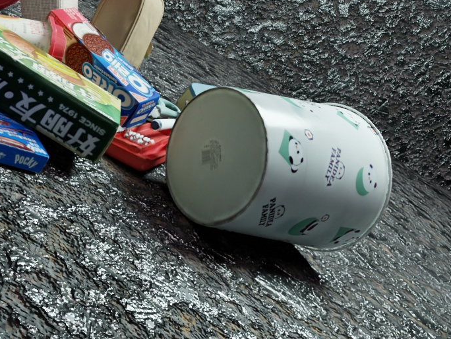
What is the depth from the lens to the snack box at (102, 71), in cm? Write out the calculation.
Edge pixels: (51, 10), (145, 121)
Real size across the line of sight ≈ 21.6 cm
Apparent size = √((145 − 51)² + (121 − 10)²) = 145 px
Focal length ≈ 610 px
Distance = focal length × real size / apparent size = 610 × 21.6 / 145 = 90.9 cm
